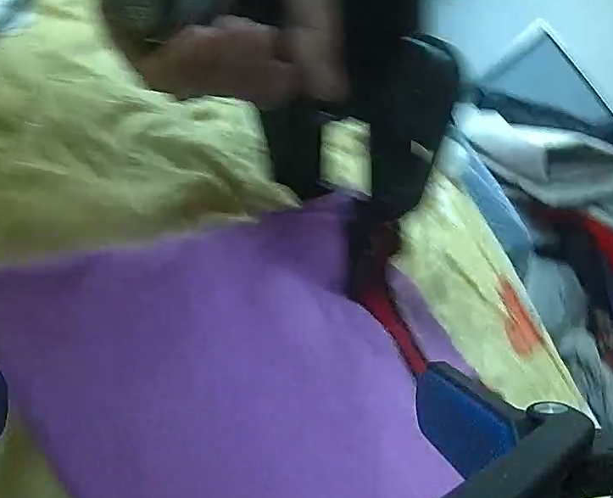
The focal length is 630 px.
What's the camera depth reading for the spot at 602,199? 187.7 cm.
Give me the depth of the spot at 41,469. 15.2 cm.
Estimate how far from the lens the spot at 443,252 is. 58.1 cm.
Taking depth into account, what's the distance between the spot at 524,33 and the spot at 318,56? 268.7 cm.
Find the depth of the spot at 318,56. 24.3 cm.
